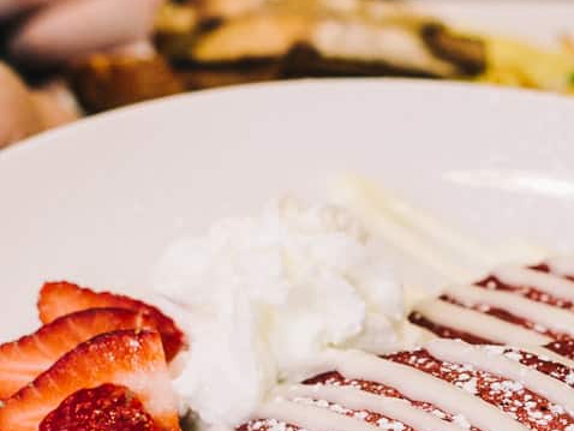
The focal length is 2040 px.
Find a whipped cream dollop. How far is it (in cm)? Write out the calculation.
Location: (274, 301)
Edges: (173, 367), (383, 255)
Span in the image = √((383 − 173)² + (367 − 255)²) = 238 px
Real span ≈ 5.6 cm
Distance from the camera = focal length × real span / span in the image = 2040 × 5.6 / 238 = 48.0 cm
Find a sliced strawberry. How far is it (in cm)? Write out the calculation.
Location: (99, 299)
Edges: (41, 291), (186, 337)
Span in the image = √((186 − 41)² + (337 − 291)²) = 152 px
Real span ≈ 3.6 cm
Distance from the camera = focal length × real span / span in the image = 2040 × 3.6 / 152 = 48.3 cm
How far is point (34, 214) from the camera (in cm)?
51.8
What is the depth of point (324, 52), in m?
0.633
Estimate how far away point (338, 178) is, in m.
0.556
